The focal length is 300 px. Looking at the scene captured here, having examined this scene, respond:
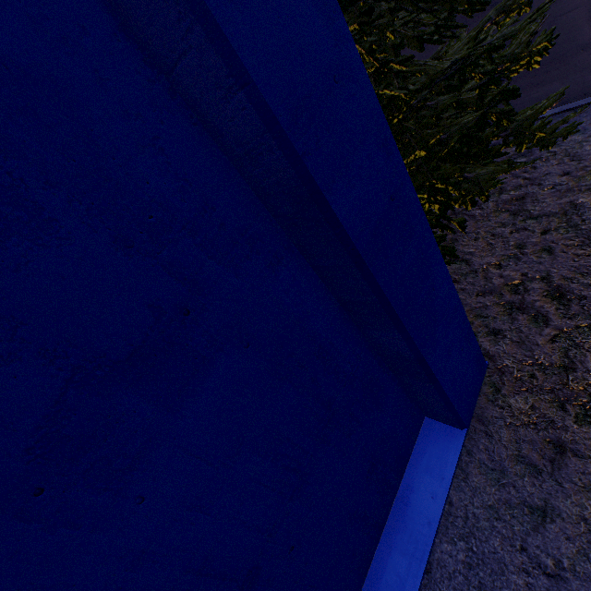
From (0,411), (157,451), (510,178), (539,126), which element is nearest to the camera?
(0,411)

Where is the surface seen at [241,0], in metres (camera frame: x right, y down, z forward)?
(-0.24, -1.33, 1.34)

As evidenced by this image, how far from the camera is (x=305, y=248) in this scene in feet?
7.34

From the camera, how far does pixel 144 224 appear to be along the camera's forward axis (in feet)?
5.20

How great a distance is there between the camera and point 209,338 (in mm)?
1864

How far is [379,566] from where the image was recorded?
3234 millimetres

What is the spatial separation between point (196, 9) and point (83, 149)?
2.59ft

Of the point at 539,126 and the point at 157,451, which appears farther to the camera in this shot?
the point at 539,126

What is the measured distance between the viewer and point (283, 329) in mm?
2262

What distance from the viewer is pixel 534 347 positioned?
12.5 feet

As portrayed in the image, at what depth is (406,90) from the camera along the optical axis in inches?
169

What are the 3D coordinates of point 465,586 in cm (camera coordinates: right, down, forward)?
(162, 277, 281)

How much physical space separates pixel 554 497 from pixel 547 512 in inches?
6.6

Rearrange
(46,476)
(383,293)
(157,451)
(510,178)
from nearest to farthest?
(46,476)
(157,451)
(383,293)
(510,178)

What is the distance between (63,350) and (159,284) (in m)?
0.53

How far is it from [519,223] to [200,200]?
18.7ft

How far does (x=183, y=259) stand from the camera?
5.67 ft

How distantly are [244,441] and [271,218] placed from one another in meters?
1.60

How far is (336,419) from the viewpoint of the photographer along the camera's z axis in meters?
2.74

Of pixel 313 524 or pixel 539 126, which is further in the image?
pixel 539 126

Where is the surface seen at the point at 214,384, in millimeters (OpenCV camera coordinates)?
(-522, 575, 1908)

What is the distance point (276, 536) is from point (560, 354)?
3.79 m
